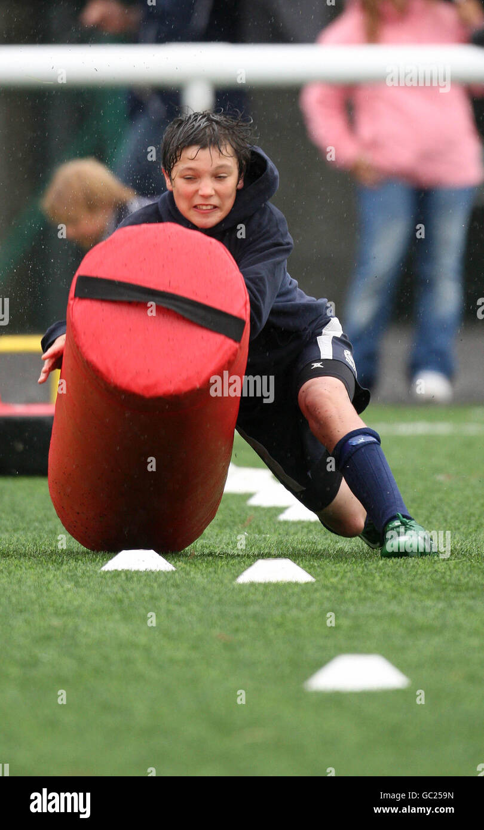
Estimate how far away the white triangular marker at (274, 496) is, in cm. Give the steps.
Edge pixels: (247, 500), (295, 502)
Actual size parallel to the image plane ≈ 14.0 cm
Apparent size = sqrt((295 - 247)^2 + (502 - 500)^2) = 48 px
Focal length ≈ 2550 px
Distance from the camera = focal length * actual size / apparent size = 2550 * 14.0 / 48 = 743.8 cm
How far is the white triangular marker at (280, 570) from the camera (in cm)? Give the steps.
Edge pixels: (236, 579), (314, 579)
Actual size parallel to the image plane ≈ 13.5 cm
Apparent size = 314 - 236 = 78 px
Distance from the camera = focal length * actual size / apparent size = 2550 * 13.5 / 78 = 441.3 cm
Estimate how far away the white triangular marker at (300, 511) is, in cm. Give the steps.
Edge pixels: (278, 517), (317, 517)
Actual size parallel to the image plane ≈ 10.5 cm
Apparent size = 317 - 278 = 39 px
Distance from the camera = focal length * actual size / apparent size = 2550 * 10.5 / 39 = 686.5 cm
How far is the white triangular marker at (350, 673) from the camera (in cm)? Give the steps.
Edge pixels: (305, 683), (409, 683)
Actual size parallel to the image plane ≈ 12.5 cm
Apparent size = 409 - 305 = 104 px
Distance from the camera = focal length * actual size / apparent size = 2550 * 12.5 / 104 = 306.5 cm
